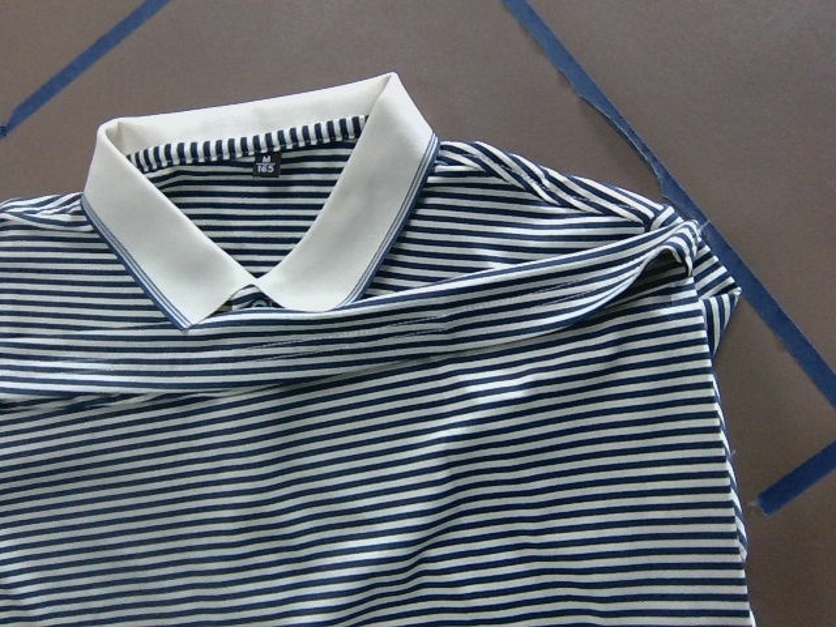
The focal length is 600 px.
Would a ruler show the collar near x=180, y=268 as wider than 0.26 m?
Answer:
No
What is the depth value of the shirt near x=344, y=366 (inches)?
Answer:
Approximately 11.4 in.
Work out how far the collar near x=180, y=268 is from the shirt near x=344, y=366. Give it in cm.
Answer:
Just about 9.8 cm.
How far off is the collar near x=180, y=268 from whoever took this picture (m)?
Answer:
About 0.304 m from the camera.
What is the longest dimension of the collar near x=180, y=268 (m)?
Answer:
Probably 0.167 m.
